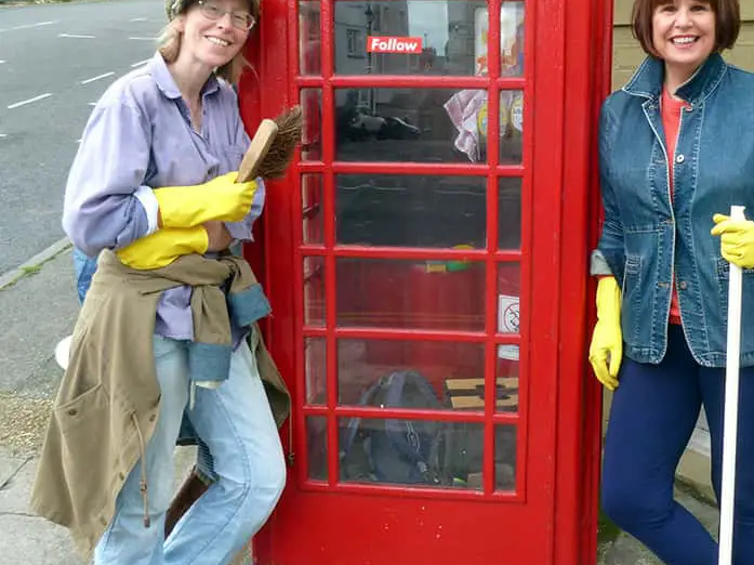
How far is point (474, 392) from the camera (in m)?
2.771
